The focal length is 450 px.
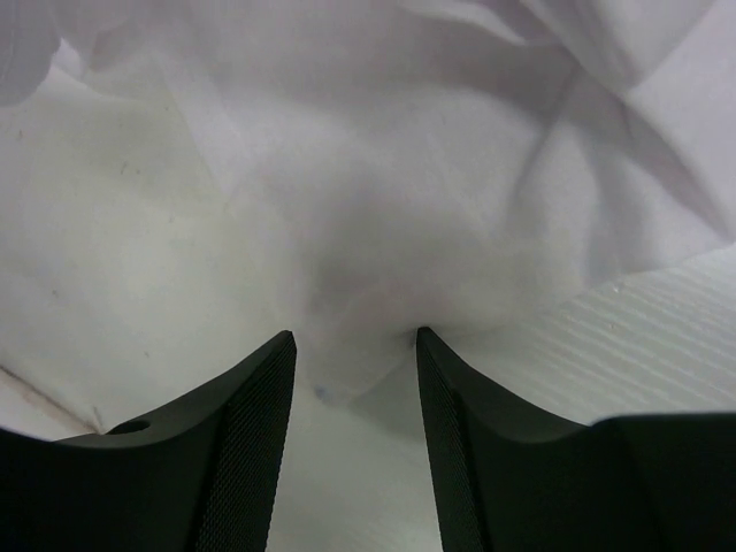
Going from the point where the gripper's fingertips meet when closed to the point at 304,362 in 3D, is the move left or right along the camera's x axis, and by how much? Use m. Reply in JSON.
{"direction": "left", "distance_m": 0.020}

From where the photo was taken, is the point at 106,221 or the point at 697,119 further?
the point at 106,221

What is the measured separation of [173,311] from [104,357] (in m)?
0.049

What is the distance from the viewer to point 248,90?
0.163 m

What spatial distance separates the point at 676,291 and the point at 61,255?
0.244 m

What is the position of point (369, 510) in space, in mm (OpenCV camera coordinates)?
(0, 86, 169)

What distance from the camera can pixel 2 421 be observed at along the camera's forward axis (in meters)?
0.234

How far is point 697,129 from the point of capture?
119 millimetres

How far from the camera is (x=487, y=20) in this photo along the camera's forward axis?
13.3 cm

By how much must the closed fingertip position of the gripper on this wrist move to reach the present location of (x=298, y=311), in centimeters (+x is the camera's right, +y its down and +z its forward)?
(-2.2, -0.8, 1.9)

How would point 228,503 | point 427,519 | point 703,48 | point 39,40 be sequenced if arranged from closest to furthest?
point 228,503
point 703,48
point 427,519
point 39,40

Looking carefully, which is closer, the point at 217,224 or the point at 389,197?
the point at 389,197

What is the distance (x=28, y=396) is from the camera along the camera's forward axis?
22.7 cm

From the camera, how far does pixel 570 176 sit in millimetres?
131

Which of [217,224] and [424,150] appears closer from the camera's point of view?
[424,150]

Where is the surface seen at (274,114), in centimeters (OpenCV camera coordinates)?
(-3.4, -5.9, 16.1)

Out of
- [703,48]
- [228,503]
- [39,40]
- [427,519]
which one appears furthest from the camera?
[39,40]

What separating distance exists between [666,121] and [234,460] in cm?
13.6

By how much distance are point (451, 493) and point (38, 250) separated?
0.723ft

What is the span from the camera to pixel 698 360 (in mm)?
126

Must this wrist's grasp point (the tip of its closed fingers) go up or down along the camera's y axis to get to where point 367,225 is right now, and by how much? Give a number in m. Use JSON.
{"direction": "up", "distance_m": 0.038}

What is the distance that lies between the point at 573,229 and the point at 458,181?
0.037 metres

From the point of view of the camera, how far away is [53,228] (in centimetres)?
20.7

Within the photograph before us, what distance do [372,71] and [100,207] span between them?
133 millimetres

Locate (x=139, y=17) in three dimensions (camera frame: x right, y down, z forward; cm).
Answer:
(-9.0, -10.3, 17.6)

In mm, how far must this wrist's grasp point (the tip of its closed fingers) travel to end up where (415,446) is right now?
46

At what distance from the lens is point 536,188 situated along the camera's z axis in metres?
0.135
